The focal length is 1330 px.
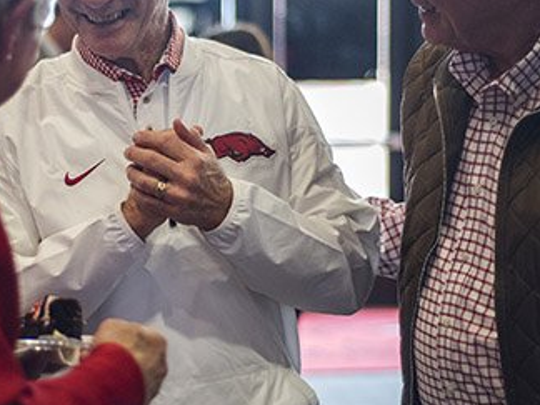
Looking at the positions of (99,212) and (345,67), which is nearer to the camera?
(99,212)

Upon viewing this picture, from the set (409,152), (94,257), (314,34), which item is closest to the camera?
(94,257)

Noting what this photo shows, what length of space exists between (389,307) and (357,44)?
6.21 ft

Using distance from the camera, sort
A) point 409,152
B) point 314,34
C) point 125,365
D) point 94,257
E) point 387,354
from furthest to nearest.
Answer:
point 314,34 > point 387,354 > point 409,152 > point 94,257 > point 125,365

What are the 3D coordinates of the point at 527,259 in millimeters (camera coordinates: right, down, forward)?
(425, 93, 2230)

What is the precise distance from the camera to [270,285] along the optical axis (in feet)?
7.63

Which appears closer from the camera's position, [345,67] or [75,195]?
[75,195]

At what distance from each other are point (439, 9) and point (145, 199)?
0.65 metres

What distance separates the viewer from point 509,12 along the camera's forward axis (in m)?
2.36

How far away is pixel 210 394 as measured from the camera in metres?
2.28

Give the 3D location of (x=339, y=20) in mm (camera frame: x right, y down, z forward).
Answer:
(496, -1303, 9559)

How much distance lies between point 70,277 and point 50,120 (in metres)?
0.32

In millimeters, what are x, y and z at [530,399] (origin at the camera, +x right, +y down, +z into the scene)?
(427, 322, 2221)

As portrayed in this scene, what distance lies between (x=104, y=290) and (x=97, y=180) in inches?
8.3

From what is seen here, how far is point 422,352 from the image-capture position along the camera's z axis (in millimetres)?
2401

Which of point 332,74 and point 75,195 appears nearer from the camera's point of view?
point 75,195

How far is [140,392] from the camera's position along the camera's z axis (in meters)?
1.63

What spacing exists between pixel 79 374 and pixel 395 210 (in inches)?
51.6

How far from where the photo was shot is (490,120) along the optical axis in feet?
7.88

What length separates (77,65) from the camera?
244 centimetres

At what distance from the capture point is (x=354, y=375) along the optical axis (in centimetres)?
731

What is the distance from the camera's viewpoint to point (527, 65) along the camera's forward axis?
91.4 inches

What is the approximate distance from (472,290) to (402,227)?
36 cm
